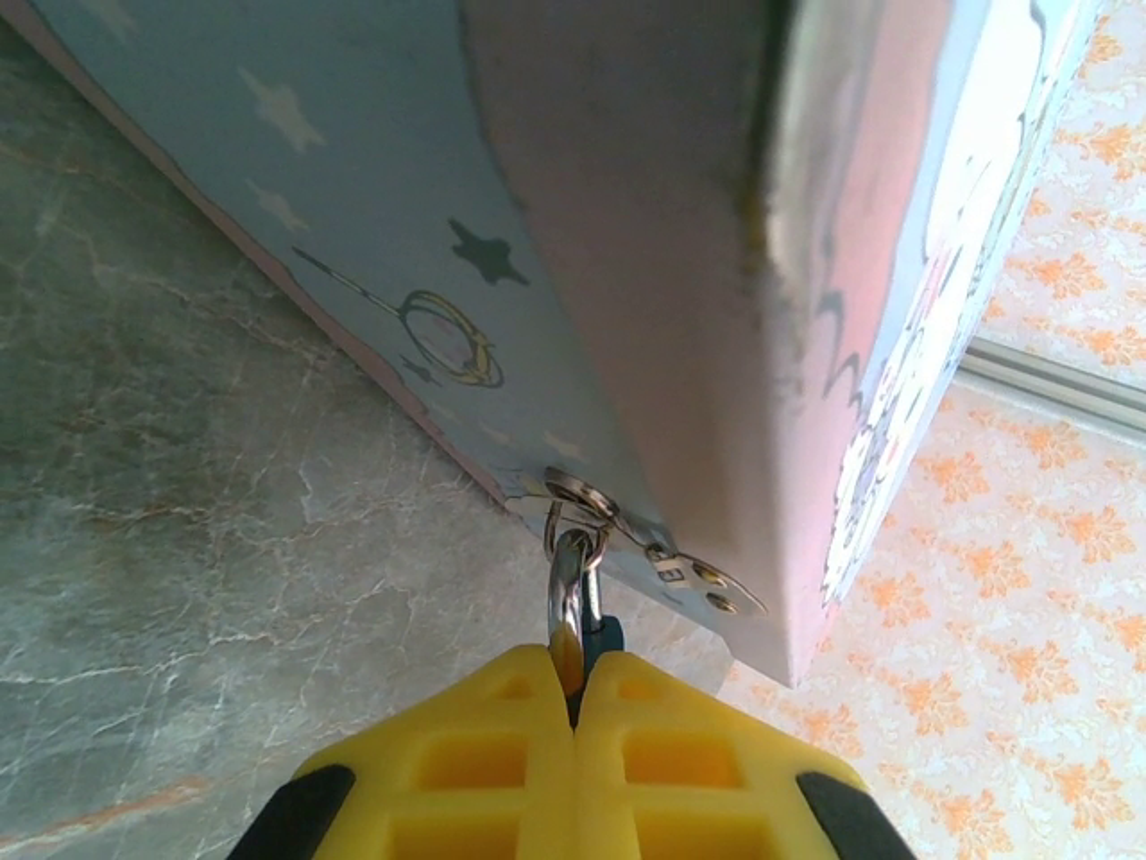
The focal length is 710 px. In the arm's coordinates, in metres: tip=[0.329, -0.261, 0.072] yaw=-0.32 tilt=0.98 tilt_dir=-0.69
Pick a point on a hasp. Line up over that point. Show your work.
Hasp: pixel (618, 520)
Spot straight below the gripper: (288, 498)
Gap right in the image ≈ 0.019 m
Gap up in the image ≈ 0.012 m, ignoring height (the point only appears below the landing spot because of the viewpoint)
Image right, in the arm's axes = (cos(yaw), sin(yaw)) = (cos(-0.32), sin(-0.32)) = (0.949, -0.315)
Image up, in the arm's axes = (-sin(yaw), cos(yaw)) = (0.315, 0.949)
Move = gap right * image right + gap up * image up = 0.019 * (0.949, -0.315) + 0.012 * (0.315, 0.949) = (0.022, 0.005) m
Target = tip + move = (0.329, -0.261) + (0.022, 0.005) = (0.351, -0.256) m
Distance to move = sqrt(0.022^2 + 0.005^2) = 0.023 m
Lined up to begin with (within 0.02 m)? 0.023 >= 0.02, so no
